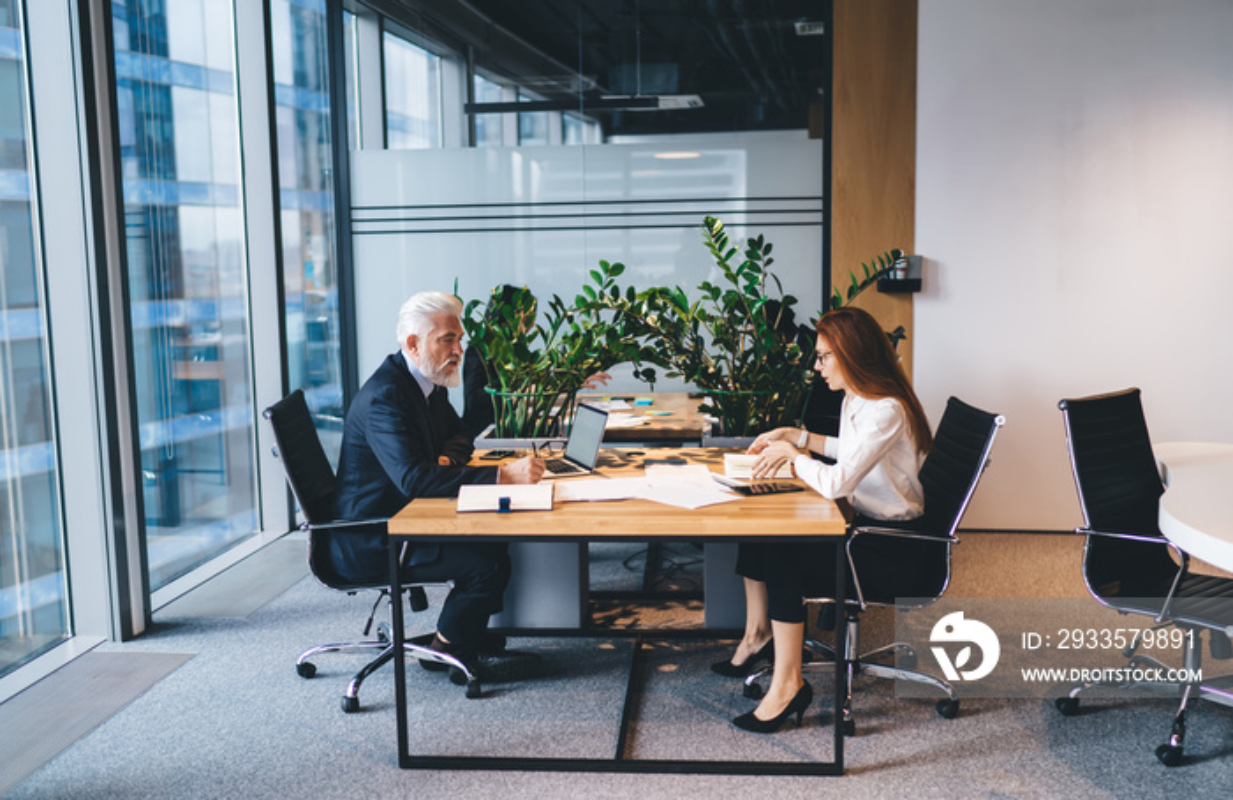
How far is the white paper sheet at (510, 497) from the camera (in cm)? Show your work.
Edge pixels: (456, 499), (554, 496)
True size ≈ 28.8 cm
Size in the image = √((554 - 456)² + (499 - 496)²) = 98 px
Focal length ≈ 1040 px
Depth = focal length × true size / size in the image = 1040 × 28.8 / 98 = 305.6 cm
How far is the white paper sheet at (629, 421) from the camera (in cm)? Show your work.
Edge pixels: (607, 420), (646, 419)
True size ≈ 17.9 cm
Size in the image = √((646 - 607)² + (420 - 419)²) = 39 px
Depth = focal length × true size / size in the image = 1040 × 17.9 / 39 = 477.3 cm
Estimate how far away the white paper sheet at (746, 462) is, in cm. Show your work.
Edge pixels: (723, 465), (791, 469)
True size ≈ 23.2 cm
Size in the image = √((791 - 723)² + (469 - 465)²) = 68 px
Depth = focal length × true size / size in the image = 1040 × 23.2 / 68 = 354.8 cm
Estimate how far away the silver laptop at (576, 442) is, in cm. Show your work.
Edge pixels: (587, 404), (567, 477)
True size ≈ 26.1 cm
Size in the image = √((587 - 567)² + (477 - 404)²) = 76 px
Depth = focal length × true size / size in the image = 1040 × 26.1 / 76 = 357.2 cm
